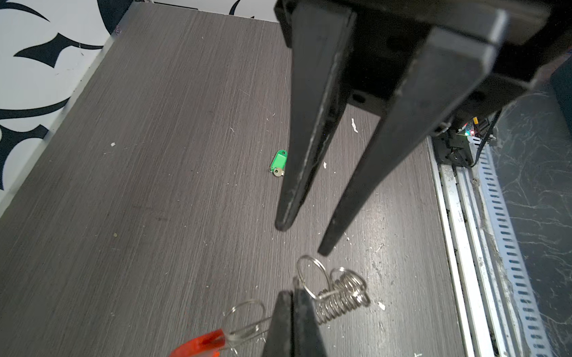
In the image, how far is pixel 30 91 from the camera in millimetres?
412

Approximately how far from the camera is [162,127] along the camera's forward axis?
439mm

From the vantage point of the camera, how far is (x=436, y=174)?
428mm

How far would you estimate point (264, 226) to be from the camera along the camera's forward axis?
1.224 feet

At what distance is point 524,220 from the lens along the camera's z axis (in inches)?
15.77

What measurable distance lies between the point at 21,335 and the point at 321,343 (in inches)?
17.44

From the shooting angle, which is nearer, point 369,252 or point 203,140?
point 369,252

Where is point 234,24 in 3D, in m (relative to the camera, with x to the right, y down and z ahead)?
(-0.131, -0.367, 0.575)

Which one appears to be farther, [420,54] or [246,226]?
[246,226]

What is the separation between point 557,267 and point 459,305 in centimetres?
19.9

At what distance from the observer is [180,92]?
477 millimetres

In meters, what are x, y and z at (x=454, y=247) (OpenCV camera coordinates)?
(0.287, 0.110, 0.380)

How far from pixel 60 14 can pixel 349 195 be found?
2.158ft

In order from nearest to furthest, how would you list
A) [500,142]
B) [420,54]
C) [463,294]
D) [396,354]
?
1. [420,54]
2. [396,354]
3. [463,294]
4. [500,142]

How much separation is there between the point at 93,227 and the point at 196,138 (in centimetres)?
20.6

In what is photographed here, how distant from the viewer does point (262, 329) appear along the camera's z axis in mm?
201

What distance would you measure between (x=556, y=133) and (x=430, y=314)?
1.649 feet

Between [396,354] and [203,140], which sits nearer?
[396,354]

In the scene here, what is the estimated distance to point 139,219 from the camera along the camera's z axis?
0.367 m

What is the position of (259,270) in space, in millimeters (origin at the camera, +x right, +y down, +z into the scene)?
(-39, 130, 346)

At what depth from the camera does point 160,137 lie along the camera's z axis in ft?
1.413

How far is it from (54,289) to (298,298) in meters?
0.415

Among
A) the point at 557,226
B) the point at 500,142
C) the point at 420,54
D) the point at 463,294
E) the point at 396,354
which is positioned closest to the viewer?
the point at 420,54
